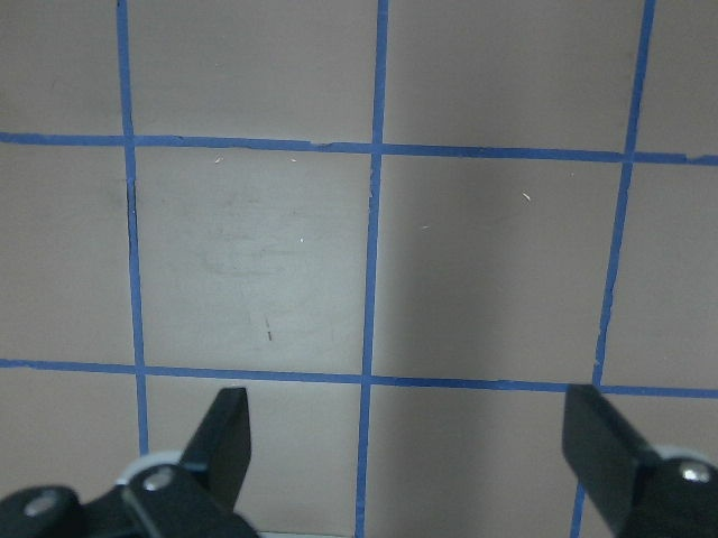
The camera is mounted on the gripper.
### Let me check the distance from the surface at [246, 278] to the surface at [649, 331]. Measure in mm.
414 mm

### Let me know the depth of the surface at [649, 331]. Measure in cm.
53.5 cm

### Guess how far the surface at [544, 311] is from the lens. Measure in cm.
53.3 cm

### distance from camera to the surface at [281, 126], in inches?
19.7 in

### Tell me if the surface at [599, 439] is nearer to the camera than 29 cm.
yes

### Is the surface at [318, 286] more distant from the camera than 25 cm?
yes

